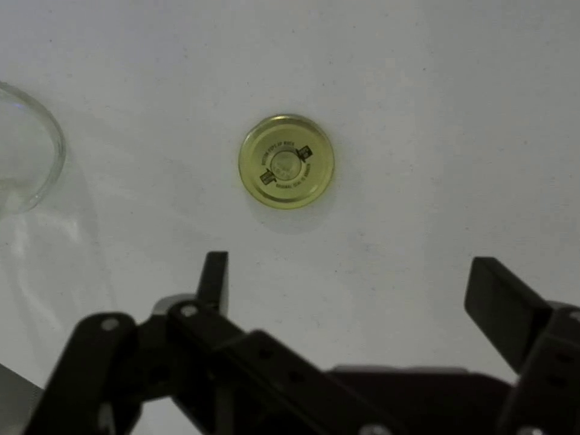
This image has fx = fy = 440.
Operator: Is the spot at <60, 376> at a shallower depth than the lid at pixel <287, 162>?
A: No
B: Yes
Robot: B
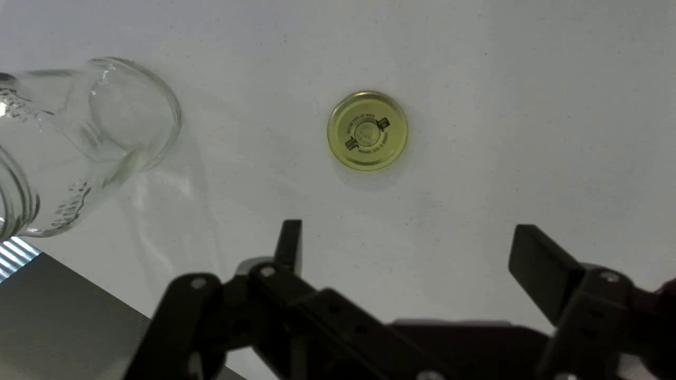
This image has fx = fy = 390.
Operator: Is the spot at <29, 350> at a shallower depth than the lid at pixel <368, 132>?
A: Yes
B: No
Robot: B
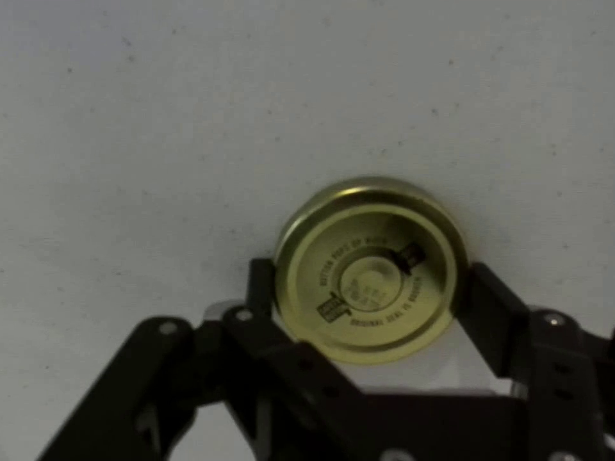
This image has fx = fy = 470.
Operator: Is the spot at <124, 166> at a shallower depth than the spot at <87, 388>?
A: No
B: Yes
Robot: B
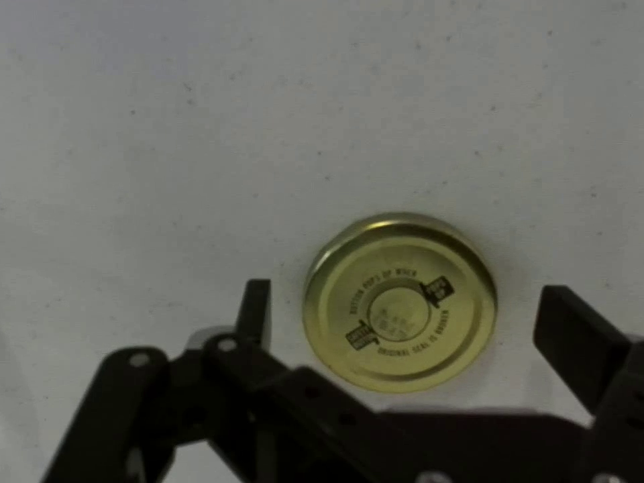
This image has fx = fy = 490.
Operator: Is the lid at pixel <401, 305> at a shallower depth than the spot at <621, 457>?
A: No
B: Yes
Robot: A
